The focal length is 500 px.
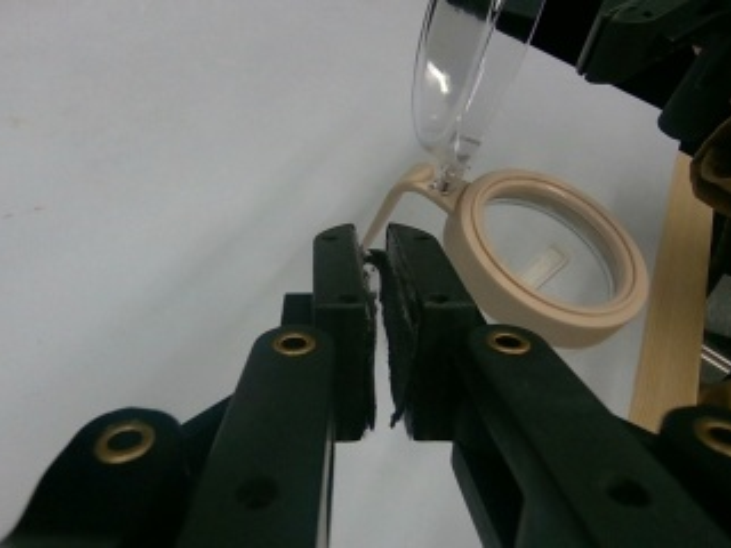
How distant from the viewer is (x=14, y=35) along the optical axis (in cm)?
31.8

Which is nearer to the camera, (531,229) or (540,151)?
(531,229)

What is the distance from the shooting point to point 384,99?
0.396 meters

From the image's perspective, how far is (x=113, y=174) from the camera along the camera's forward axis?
0.272m

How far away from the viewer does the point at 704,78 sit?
0.644 ft

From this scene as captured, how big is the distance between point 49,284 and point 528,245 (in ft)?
0.929

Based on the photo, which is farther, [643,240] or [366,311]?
[643,240]

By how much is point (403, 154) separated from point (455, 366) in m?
0.300

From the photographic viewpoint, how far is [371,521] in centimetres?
20.5

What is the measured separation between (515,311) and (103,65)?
1.031 ft

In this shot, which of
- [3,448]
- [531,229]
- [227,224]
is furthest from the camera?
[531,229]

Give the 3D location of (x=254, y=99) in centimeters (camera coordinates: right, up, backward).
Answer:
(-8.0, 12.5, -35.0)

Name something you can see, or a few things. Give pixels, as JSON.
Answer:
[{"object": "tan rim ring", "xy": [547, 256]}]

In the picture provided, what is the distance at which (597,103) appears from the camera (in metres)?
0.483

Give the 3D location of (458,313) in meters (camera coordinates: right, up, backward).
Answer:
(0.015, -0.006, -0.081)

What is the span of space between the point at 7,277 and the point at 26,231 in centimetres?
2.8

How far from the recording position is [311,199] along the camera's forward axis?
1.003 feet

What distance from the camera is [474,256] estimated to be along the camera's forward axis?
0.184m
